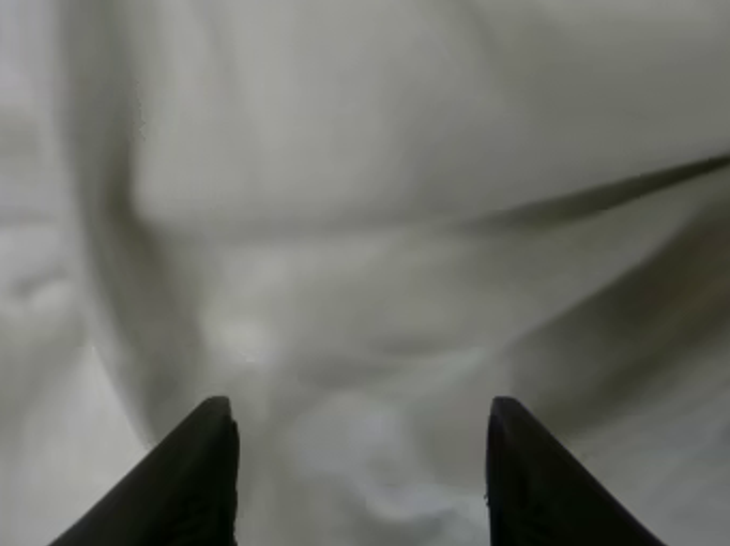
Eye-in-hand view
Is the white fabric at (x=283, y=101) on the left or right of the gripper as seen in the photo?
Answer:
Left.
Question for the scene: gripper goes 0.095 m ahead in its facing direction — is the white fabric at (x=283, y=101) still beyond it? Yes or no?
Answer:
No.
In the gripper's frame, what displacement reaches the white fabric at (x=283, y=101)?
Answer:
Left: 0.013 m, up: 0.034 m and forward: 0.040 m.
